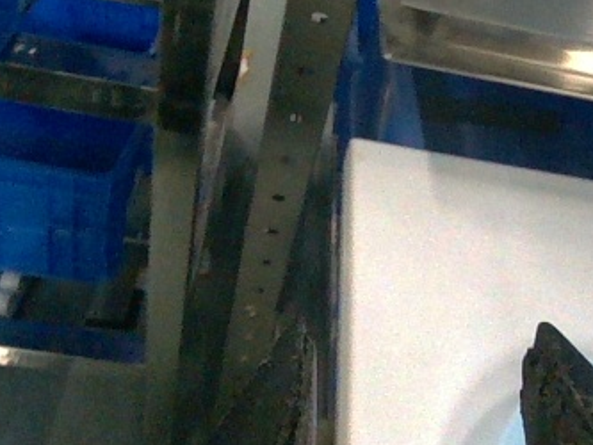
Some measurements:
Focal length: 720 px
**Question:** The table at (520, 239) closer than 10 in to the lens? Answer yes or no.
**Answer:** No.

**Question:** Who's farther from the camera here, the point at (406, 107) or the point at (177, 438)?
**Answer:** The point at (177, 438).

**Question:** How far away from the viewer does the point at (107, 264) sit? In inches, please.
**Answer:** Approx. 35.7 in.

**Question:** Estimate how far from the lens the point at (444, 161) is. In inches, please.
**Answer:** Approx. 17.7 in.

**Question:** Depth reading at the point at (405, 255)? In inches, please.
**Answer:** Approx. 15.4 in.

**Question:** Camera distance of the point at (463, 340)? In inches, please.
**Answer:** Approx. 14.2 in.

**Question:** How far away from the viewer does the point at (52, 257) sit? In inches, please.
**Answer:** Approx. 35.3 in.

**Question:** Measure how far the point at (177, 438) and the table at (520, 239) are from each other. In inches, please.
**Answer:** Approx. 28.7 in.

